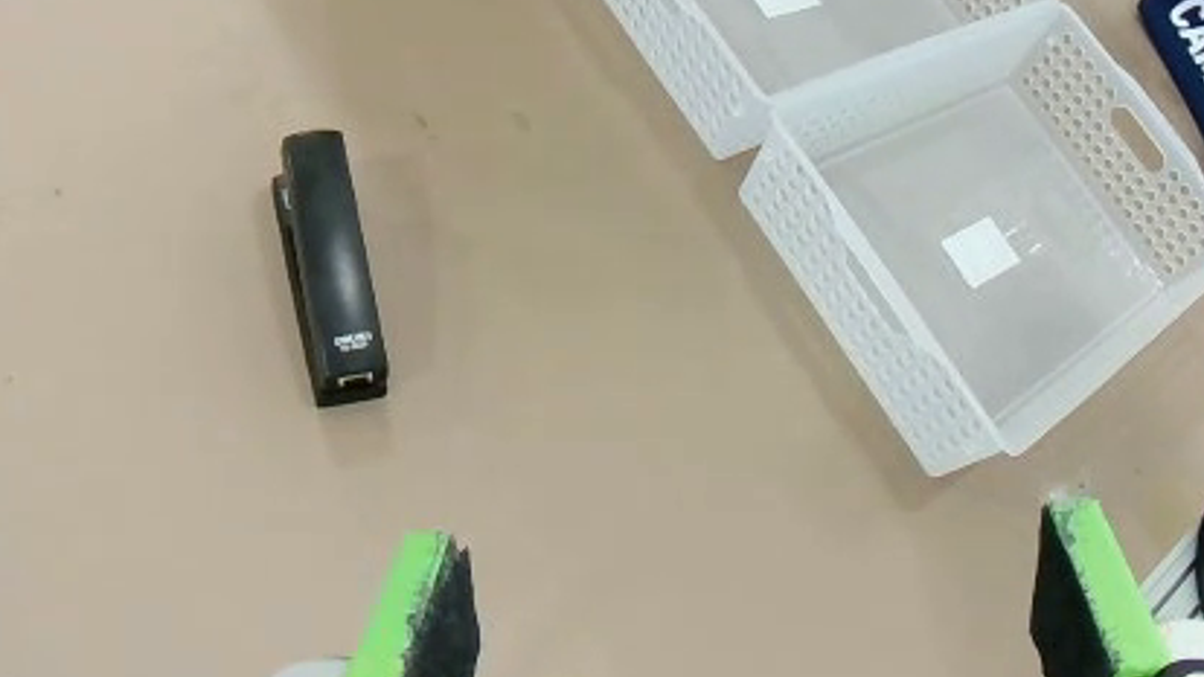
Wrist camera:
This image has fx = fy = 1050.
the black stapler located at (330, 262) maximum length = 5in.
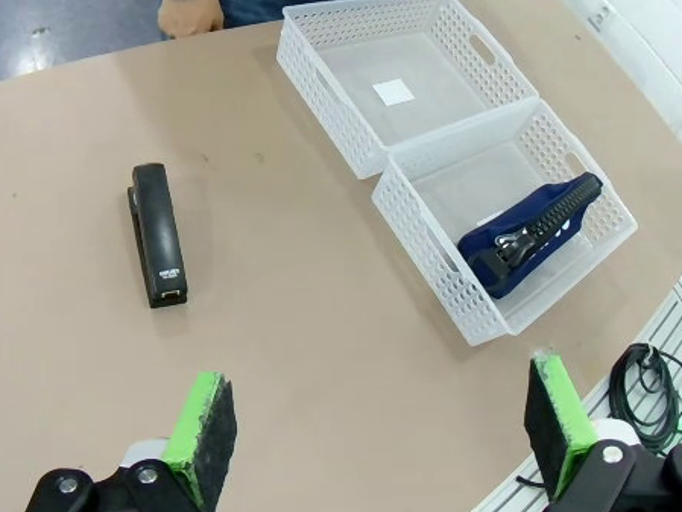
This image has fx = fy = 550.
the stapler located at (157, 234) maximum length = 5in.
